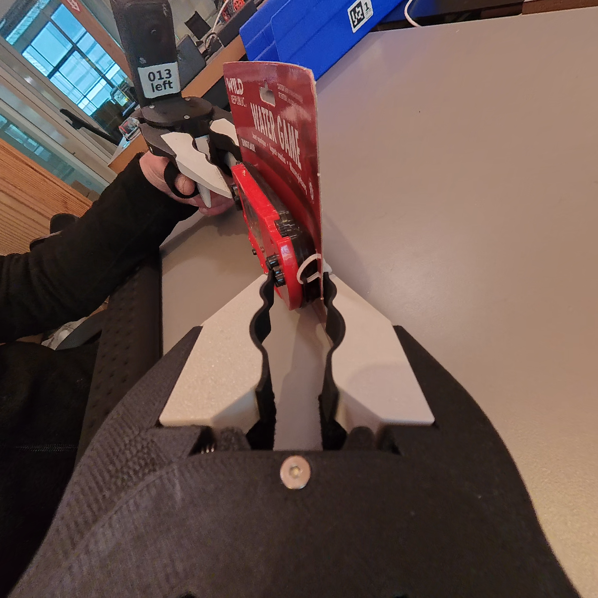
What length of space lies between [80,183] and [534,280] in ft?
16.560

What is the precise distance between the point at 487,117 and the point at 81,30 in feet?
21.386

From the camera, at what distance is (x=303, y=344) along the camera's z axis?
0.636 feet

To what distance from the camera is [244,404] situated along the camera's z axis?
6.8 centimetres

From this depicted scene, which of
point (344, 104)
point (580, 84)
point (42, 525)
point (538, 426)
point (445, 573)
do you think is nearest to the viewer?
point (445, 573)

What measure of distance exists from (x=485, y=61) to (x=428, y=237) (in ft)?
0.697

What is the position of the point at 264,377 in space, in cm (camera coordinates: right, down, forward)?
(-1.0, 2.3, 7.4)

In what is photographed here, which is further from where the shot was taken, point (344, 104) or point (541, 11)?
point (344, 104)

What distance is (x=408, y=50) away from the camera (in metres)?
0.329

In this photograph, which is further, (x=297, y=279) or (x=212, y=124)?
(x=212, y=124)

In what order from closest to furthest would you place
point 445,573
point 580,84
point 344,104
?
1. point 445,573
2. point 580,84
3. point 344,104

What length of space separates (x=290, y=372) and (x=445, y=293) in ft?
0.388

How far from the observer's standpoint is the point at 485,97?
22.0 cm

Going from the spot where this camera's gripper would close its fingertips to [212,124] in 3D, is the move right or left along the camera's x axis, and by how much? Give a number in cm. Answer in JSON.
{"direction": "left", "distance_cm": 9.2}

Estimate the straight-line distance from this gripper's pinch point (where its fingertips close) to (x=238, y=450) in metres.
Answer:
0.111

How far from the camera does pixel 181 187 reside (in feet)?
0.882

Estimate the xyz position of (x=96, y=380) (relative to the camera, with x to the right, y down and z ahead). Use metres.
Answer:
(-0.230, 0.093, 0.285)

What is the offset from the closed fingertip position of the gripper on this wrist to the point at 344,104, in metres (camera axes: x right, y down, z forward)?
(0.062, -0.255, 0.196)

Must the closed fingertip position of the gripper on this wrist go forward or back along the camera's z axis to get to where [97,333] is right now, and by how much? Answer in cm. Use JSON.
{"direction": "forward", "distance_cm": 43.2}

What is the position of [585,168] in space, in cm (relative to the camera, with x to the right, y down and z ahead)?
(17.2, -7.8, 15.1)

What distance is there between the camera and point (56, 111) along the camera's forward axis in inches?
147.99

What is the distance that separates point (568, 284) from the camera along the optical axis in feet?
0.421

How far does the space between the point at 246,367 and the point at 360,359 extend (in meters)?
0.036

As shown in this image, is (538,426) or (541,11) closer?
(538,426)

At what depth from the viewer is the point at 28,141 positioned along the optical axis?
3.333 meters

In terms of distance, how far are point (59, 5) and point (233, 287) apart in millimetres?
6568

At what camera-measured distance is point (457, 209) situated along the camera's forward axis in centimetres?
18.2
